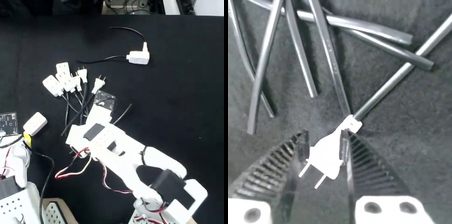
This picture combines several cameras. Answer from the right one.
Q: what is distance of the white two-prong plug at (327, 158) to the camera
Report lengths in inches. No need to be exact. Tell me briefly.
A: The white two-prong plug at (327, 158) lies at roughly 5 inches from the camera.
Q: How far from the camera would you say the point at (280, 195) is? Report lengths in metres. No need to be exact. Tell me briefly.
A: The camera sees the point at (280, 195) at a depth of 0.08 metres.
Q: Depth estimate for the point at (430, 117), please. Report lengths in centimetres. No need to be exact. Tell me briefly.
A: From where the picture was taken, the point at (430, 117) is about 11 centimetres away.
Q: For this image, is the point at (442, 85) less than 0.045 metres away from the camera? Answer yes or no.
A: no
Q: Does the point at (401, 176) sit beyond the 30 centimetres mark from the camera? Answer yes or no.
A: no
